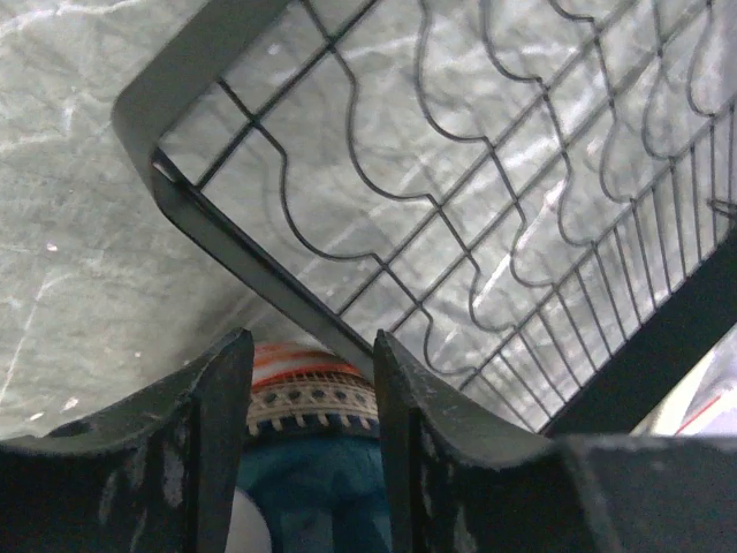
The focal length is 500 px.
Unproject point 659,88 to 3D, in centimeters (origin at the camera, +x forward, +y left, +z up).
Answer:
(31.7, -17.8, 11.6)

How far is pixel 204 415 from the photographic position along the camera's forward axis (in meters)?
0.09

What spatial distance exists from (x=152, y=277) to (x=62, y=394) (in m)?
0.06

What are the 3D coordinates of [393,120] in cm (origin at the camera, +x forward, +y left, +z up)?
(21.9, -1.1, 6.8)

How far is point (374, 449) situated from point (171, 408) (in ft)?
0.29

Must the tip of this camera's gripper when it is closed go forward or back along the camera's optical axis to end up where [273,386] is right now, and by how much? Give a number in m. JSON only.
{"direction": "forward", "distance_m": 0.019}

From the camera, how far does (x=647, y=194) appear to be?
37.1 centimetres

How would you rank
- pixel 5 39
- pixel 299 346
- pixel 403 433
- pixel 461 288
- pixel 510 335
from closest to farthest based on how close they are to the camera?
pixel 403 433
pixel 5 39
pixel 299 346
pixel 461 288
pixel 510 335

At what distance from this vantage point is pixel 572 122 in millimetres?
286

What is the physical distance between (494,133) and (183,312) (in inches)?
6.88

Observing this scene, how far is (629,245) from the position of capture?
0.39 metres

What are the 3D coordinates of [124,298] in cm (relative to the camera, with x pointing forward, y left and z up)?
(18.9, 9.6, -0.9)

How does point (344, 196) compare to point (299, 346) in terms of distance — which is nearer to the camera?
point (299, 346)

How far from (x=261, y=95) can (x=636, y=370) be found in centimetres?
37.4

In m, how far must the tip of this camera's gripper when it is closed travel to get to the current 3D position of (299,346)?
0.05

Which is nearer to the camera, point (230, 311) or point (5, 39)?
point (5, 39)

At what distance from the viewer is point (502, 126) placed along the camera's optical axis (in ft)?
0.84

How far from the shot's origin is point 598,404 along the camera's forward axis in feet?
1.39

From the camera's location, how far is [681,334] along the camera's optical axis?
0.41 meters

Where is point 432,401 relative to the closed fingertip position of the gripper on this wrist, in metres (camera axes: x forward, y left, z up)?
(-0.057, -0.028, -0.004)

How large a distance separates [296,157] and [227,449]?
0.421 ft

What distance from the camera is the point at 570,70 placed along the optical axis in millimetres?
265

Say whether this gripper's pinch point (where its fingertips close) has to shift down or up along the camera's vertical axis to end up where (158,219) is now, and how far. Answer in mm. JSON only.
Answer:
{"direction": "up", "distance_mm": 40}

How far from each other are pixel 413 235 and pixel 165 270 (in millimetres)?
126

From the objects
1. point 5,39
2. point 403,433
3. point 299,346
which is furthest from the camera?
point 299,346

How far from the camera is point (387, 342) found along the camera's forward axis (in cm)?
13.1

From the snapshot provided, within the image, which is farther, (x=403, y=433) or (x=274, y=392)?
(x=274, y=392)
